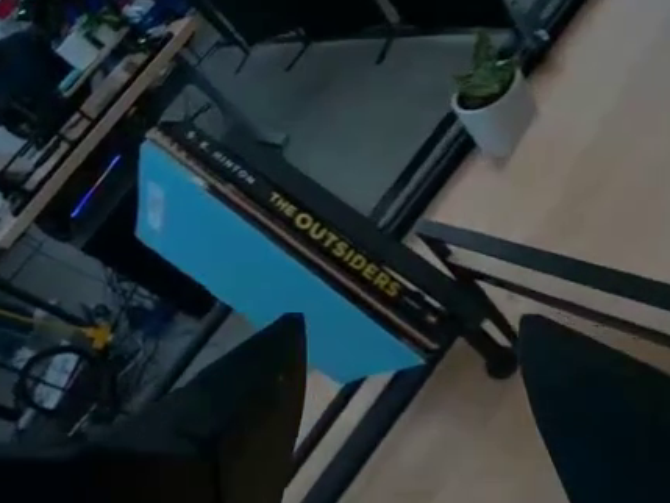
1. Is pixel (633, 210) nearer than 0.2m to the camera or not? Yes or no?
No.
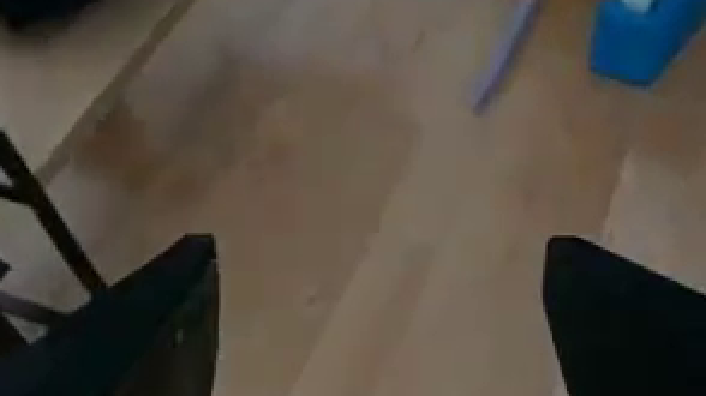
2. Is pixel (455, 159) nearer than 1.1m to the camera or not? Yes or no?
Yes.
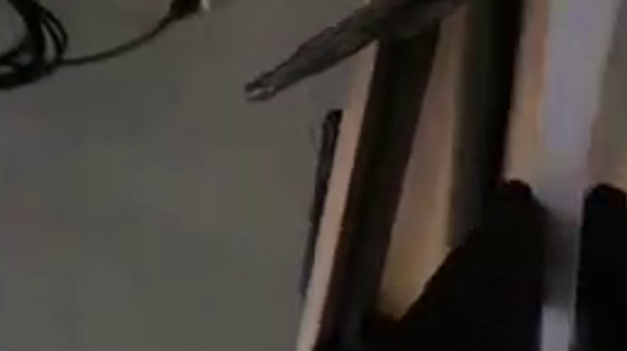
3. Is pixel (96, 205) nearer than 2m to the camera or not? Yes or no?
Yes.
